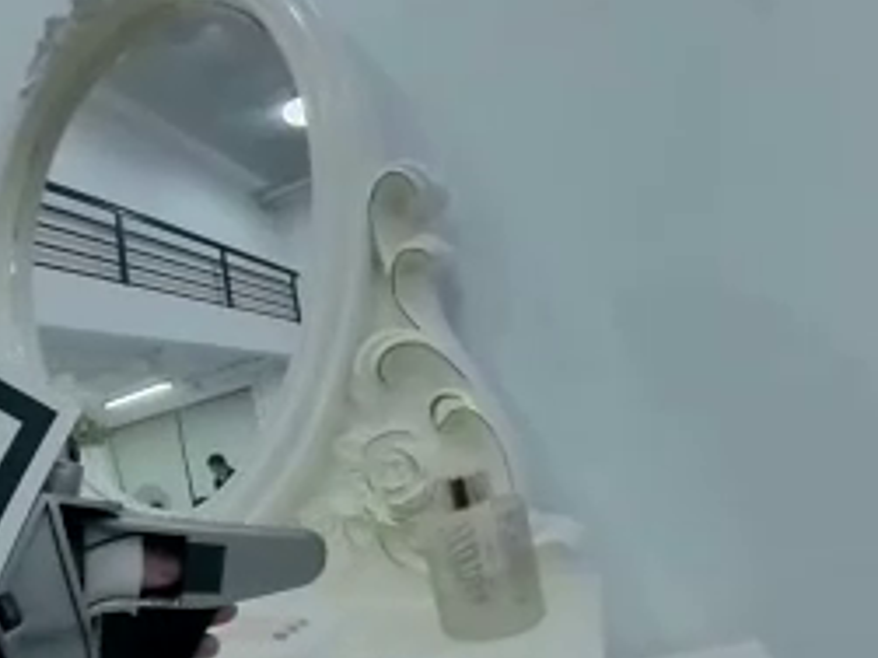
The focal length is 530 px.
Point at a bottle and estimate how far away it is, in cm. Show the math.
Position in the image: (473, 547)
Opposite edges: (427, 571), (532, 545)
Size in the image = sqrt((532 - 427)^2 + (571 - 545)^2) = 108 px
Physical size ≈ 6.4 cm
Depth = focal length * physical size / size in the image = 530 * 6.4 / 108 = 31.4 cm
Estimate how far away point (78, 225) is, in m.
0.56
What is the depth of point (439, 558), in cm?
30.7
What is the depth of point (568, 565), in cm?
36.5
